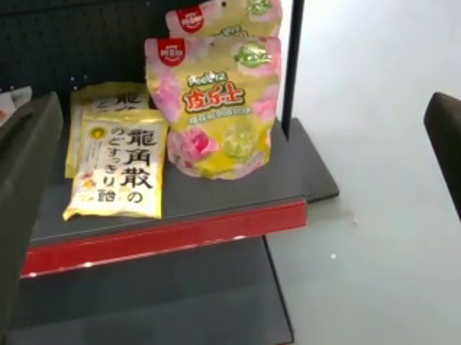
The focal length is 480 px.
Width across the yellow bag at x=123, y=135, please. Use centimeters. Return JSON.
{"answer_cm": 12.2}
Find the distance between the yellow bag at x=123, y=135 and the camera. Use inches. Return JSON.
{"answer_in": 28.3}
